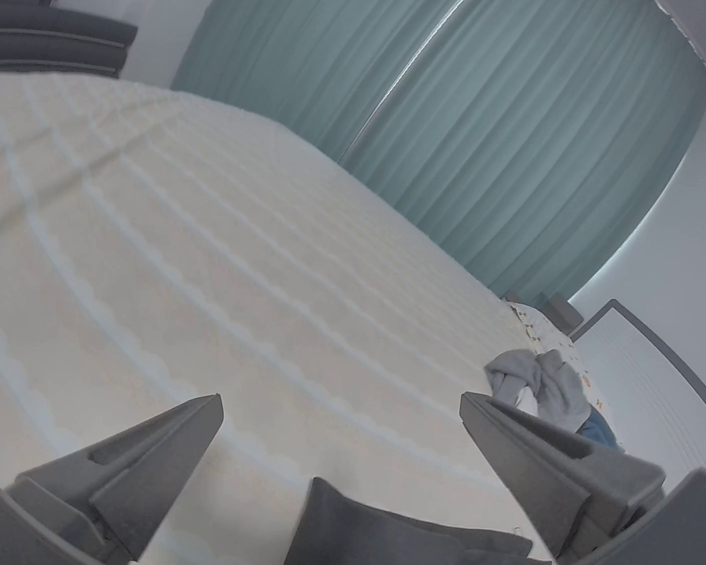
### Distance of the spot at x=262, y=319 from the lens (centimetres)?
24.2 centimetres, roughly.

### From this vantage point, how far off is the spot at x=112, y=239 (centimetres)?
I'd say 18.1 centimetres.

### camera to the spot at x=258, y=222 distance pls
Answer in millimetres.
Close to 359 millimetres.

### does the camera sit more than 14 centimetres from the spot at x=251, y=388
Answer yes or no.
yes

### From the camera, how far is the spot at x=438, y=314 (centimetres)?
Depth: 54.1 centimetres.

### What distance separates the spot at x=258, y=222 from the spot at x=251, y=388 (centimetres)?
Approximately 25.0 centimetres.

